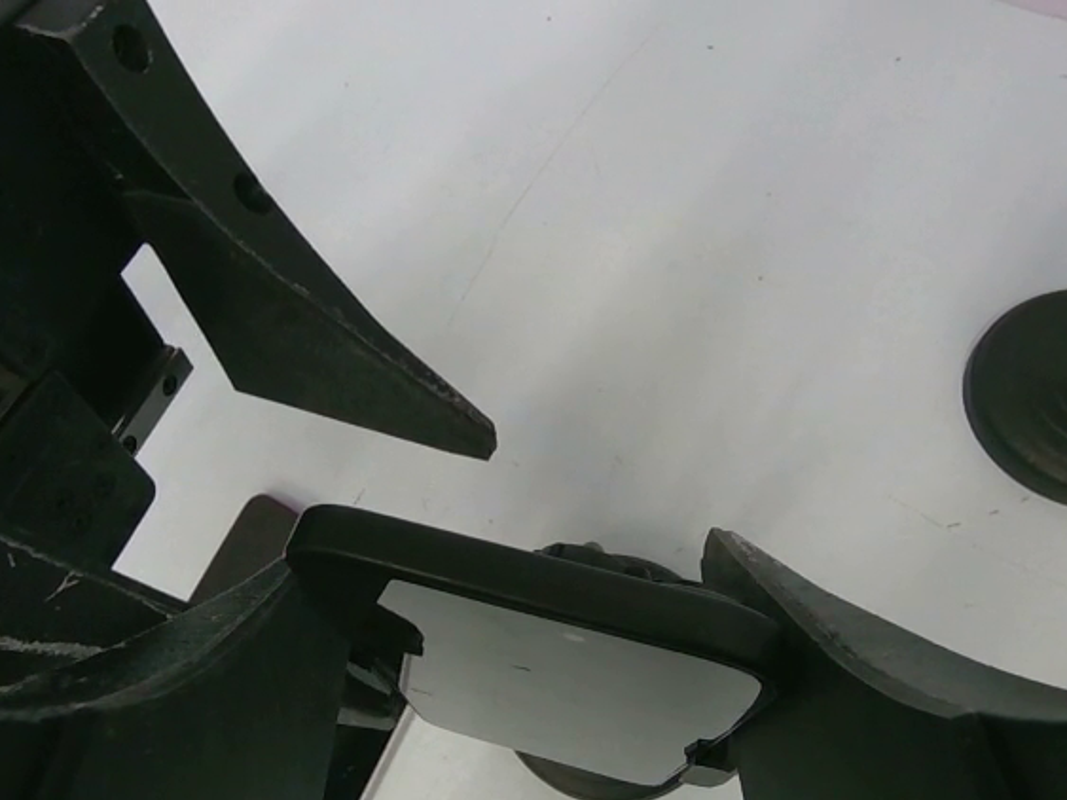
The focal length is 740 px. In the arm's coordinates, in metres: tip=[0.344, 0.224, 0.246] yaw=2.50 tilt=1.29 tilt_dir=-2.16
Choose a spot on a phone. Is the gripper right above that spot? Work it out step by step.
Phone: at (569, 673)
Spot straight below the gripper: (628, 677)
Error right in the picture ≈ 0.010 m, ignoring height (the point only appears left of the landing spot because of the viewpoint)
Error up in the picture ≈ -0.028 m
Picture right, in the arm's axes = (cos(yaw), sin(yaw)) = (cos(2.50), sin(2.50)) = (-0.801, 0.598)
Picture up, in the arm's axes = (-sin(yaw), cos(yaw)) = (-0.598, -0.801)
Move = error right × picture right + error up × picture up = 0.010 × (-0.801, 0.598) + (-0.028) × (-0.598, -0.801) = (0.009, 0.028) m
New position = tip + move = (0.344, 0.224) + (0.009, 0.028) = (0.353, 0.252) m
Length of the move = √(0.009² + 0.028²) = 0.029 m
Lined up (within 0.02 m)? 0.029 ≥ 0.02, so no
